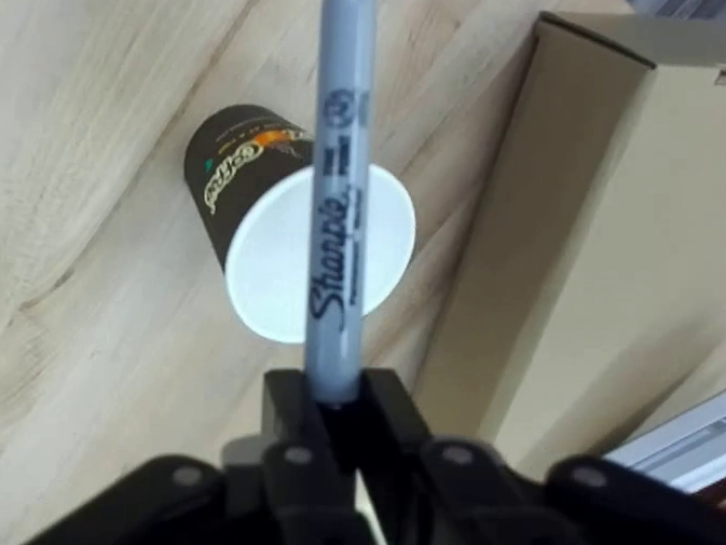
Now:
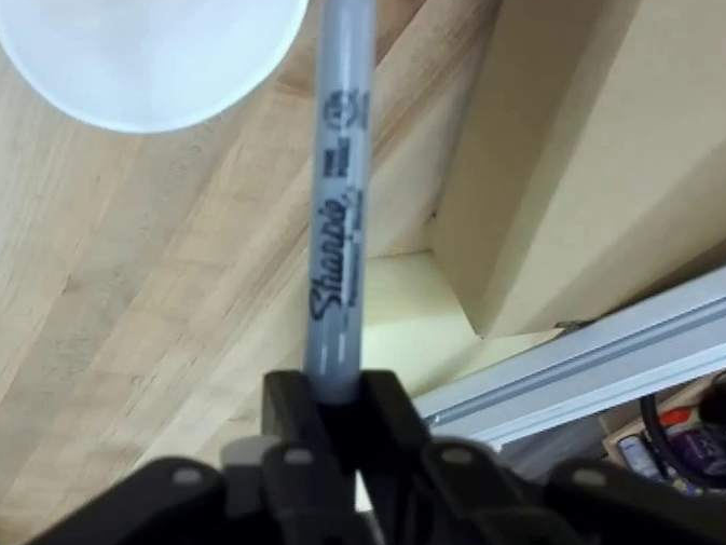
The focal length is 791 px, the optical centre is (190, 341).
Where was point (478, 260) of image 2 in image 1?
hidden
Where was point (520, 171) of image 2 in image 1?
[490, 377]
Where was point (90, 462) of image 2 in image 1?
out of view
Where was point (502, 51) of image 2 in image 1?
[465, 297]
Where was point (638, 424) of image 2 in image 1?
out of view
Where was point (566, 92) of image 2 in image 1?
[525, 324]
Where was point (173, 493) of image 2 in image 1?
on the gripper
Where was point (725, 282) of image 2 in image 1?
[626, 457]
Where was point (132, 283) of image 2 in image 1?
hidden
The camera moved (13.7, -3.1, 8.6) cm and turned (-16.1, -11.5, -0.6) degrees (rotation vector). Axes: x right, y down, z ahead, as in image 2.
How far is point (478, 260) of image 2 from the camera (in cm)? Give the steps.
Same point in image 1: hidden, so can't triangulate
Depth ~ 41.0 cm
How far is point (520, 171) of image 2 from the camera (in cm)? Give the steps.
Same point in image 1: (490, 377)
Lens distortion: small
Corrected for the turn = (490, 377) rotated by (16.1, 11.5, 0.6) degrees = (703, 147)
Shift in x = 703 - 520 = 183 px
Pixels from centre = 703 - 190 = 513 px
Depth = (focal length * move right - pixels from centre * move ahead) / shift = (791 * 13.7 - 513 * 8.6) / 183 = (10836.7 - 4411.8) / 183 = 6424.9 / 183 = 35.1 cm
